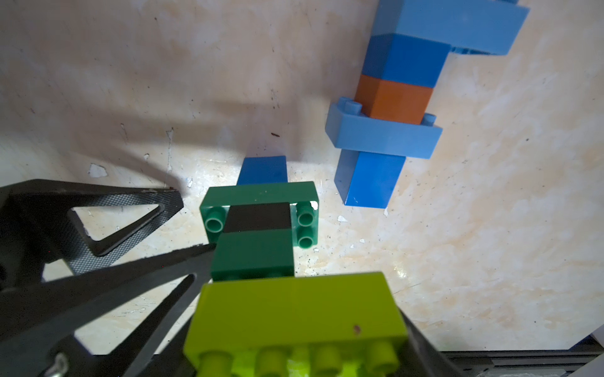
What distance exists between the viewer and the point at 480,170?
0.181 metres

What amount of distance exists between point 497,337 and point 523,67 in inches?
14.92

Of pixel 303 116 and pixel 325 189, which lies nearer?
pixel 303 116

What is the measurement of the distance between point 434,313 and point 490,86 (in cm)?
26.5

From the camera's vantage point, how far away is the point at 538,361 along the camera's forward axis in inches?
14.51

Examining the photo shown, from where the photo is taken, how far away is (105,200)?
0.446 ft

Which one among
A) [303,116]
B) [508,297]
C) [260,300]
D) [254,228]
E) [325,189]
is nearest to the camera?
[260,300]

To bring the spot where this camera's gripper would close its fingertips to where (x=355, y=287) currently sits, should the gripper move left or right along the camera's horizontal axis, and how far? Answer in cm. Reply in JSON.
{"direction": "right", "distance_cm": 2.0}

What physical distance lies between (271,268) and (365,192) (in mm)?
90

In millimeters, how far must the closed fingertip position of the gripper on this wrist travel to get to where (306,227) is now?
38

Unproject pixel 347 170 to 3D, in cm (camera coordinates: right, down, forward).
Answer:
(3.7, -0.7, 14.8)

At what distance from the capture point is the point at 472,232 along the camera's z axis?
215 millimetres

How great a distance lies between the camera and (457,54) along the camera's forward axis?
0.451 ft

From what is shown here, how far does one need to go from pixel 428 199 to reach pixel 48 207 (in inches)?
10.66

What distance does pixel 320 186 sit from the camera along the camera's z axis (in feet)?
0.581

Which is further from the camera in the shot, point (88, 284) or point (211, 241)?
point (211, 241)

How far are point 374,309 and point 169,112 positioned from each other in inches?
6.13

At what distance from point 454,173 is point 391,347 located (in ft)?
0.554

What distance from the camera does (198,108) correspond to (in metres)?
0.142

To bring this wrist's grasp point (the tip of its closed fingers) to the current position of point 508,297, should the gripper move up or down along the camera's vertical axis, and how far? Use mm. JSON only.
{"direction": "down", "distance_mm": 90}

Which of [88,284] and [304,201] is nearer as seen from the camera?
[88,284]

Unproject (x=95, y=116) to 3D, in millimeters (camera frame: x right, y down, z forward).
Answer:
(-133, -40, 140)

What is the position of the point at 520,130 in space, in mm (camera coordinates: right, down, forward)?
(178, -37, 166)

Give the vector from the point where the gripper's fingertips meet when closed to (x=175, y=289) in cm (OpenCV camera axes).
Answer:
(-6.0, 0.0, 1.0)

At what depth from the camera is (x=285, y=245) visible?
0.088 metres

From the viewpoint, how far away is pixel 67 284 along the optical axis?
7.4 cm

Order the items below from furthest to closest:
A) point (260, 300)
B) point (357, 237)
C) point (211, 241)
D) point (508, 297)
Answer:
point (508, 297), point (357, 237), point (211, 241), point (260, 300)
